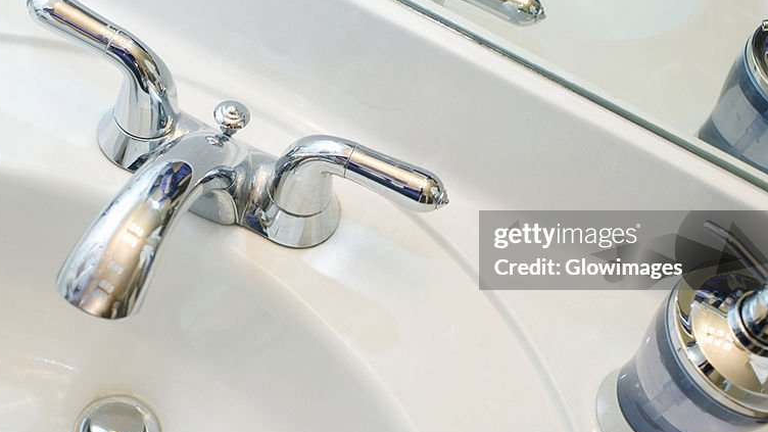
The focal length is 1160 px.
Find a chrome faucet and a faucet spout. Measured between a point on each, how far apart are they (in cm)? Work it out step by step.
Chrome faucet: at (200, 172), depth ≈ 67.2 cm
Faucet spout: at (147, 222), depth ≈ 62.4 cm
Gap across the image ≈ 3.3 cm
Depth gap = 67.2 - 62.4 = 4.8 cm
Total distance = √(gap across the image² + depth gap²) = √(3.3² + 4.8²) = 5.8 cm
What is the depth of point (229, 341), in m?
0.75
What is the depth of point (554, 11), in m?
0.75
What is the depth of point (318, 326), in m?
0.71
